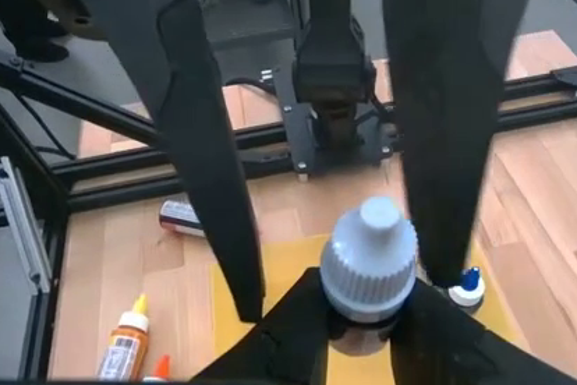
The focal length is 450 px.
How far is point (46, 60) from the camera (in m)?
2.12
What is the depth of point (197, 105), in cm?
7.8
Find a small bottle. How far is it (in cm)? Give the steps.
Position in the image: (127, 348)
Endpoints: (112, 334), (147, 345)
Size in pixels = √((147 − 112)² + (345 − 334)²) = 37 px
True size ≈ 3.4 cm
Distance = focal length × true size ÷ size in pixels = 450 × 3.4 ÷ 37 = 41.4 cm
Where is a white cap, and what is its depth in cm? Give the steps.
Position in the image: (368, 253)
Endpoints: (321, 260), (414, 260)
Size in pixels = 414 − 321 = 93 px
True size ≈ 1.7 cm
Distance = focal length × true size ÷ size in pixels = 450 × 1.7 ÷ 93 = 8.2 cm
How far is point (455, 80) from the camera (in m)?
0.08
